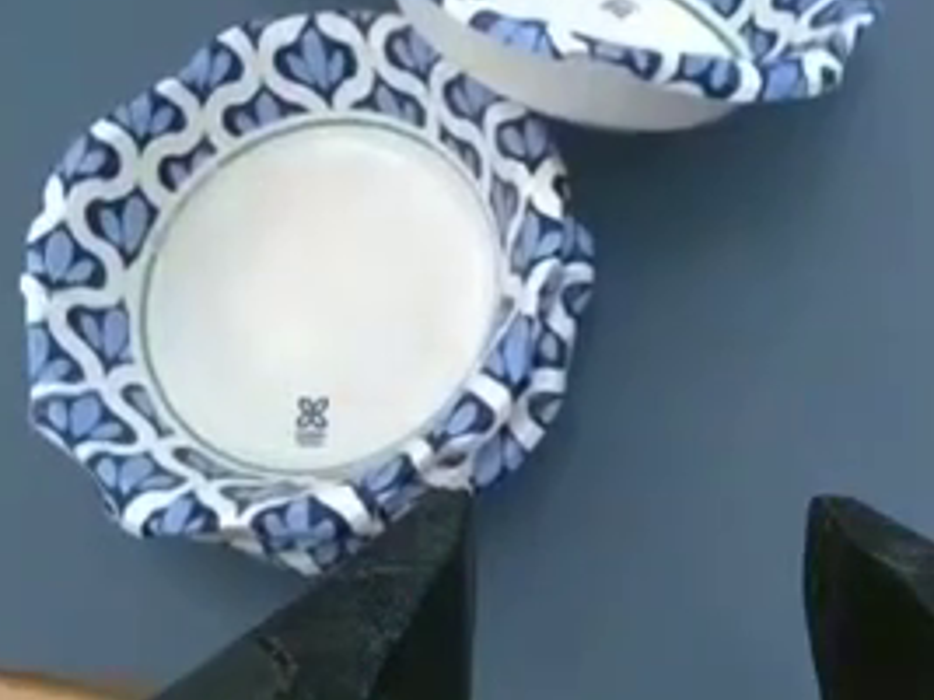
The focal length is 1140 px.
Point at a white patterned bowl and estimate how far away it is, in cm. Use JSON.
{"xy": [309, 274], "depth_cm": 40.2}
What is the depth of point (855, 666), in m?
0.093
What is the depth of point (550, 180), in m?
0.350
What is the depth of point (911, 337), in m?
0.371
